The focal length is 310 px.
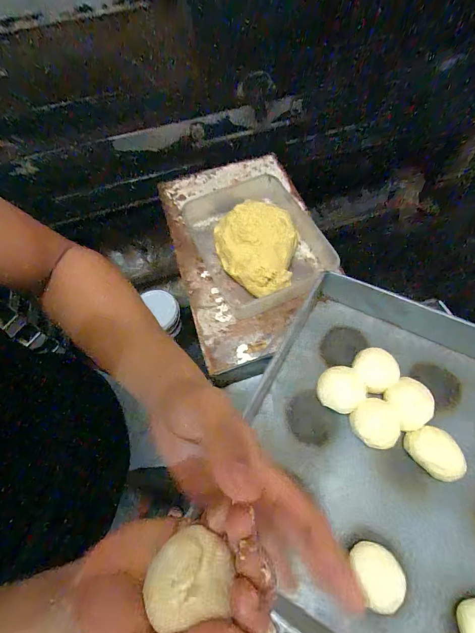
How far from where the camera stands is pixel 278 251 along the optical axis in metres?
0.76

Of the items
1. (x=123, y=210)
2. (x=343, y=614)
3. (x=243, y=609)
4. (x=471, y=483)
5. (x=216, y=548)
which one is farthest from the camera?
(x=123, y=210)

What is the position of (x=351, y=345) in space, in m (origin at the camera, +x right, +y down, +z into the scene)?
(0.180, 0.046, 0.495)

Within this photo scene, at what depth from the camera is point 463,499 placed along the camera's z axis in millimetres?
385

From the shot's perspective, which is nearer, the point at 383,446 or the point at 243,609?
the point at 243,609

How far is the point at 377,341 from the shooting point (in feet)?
1.61

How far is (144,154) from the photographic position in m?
1.05

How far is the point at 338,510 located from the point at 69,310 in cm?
38.8

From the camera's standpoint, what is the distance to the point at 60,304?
311 mm

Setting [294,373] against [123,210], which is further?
[123,210]

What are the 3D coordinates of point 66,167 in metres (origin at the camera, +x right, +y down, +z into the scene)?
(-0.534, -0.466, 0.982)

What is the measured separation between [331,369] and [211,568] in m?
0.33

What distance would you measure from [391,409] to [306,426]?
0.12 m

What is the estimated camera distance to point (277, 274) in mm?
721

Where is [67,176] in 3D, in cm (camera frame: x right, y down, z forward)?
(-53.1, -44.0, 98.3)

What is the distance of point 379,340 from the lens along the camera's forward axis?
492 millimetres

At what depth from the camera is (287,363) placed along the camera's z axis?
490 mm

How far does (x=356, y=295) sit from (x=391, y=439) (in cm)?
21.3

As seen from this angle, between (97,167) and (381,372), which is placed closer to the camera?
(381,372)

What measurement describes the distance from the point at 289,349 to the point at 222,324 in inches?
10.85

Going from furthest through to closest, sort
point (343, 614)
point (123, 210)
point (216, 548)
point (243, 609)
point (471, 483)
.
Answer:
point (123, 210)
point (471, 483)
point (343, 614)
point (216, 548)
point (243, 609)

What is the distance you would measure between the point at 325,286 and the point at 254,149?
0.69 meters

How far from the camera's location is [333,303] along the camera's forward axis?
1.735ft
